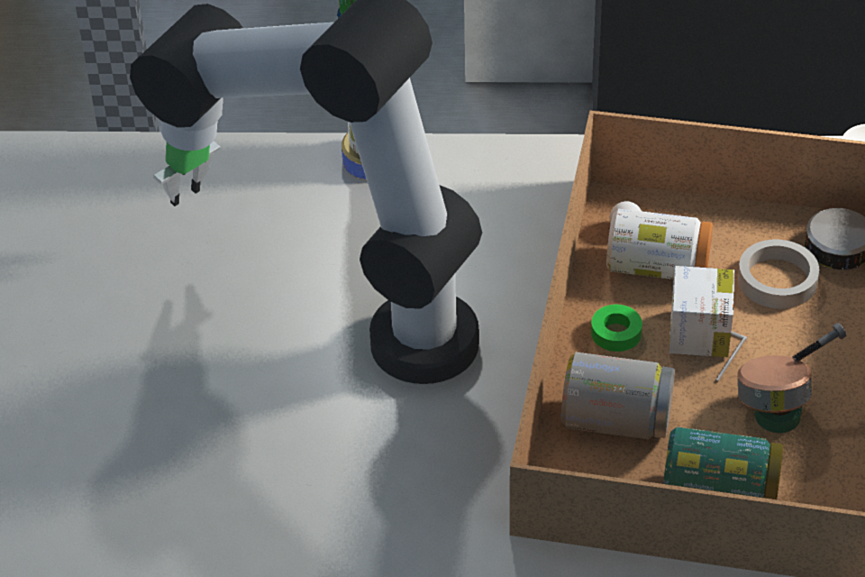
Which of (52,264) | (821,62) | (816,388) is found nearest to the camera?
(816,388)

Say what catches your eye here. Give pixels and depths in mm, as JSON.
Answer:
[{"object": "can", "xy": [837, 238], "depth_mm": 2590}]

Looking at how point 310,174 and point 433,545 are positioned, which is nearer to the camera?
point 433,545

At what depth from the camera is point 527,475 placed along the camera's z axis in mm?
2241

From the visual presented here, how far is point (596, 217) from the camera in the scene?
2678mm

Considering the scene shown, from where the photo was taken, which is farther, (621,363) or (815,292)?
(815,292)

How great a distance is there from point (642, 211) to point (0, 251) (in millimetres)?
830

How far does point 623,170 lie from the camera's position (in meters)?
2.702

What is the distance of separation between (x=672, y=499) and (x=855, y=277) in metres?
0.518

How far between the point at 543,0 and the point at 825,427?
6.224ft

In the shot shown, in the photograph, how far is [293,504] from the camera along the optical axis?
7.740 ft

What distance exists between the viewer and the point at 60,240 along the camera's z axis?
2675 millimetres

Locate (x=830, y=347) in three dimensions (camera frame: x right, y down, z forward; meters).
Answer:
(0.482, 0.071, 2.508)

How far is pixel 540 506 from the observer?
2.274m

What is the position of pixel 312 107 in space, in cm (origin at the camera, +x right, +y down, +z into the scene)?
(-24.8, -37.2, 426.5)

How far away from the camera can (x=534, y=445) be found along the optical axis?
7.903 ft

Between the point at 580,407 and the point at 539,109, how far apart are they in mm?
1946

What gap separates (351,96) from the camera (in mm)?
2218
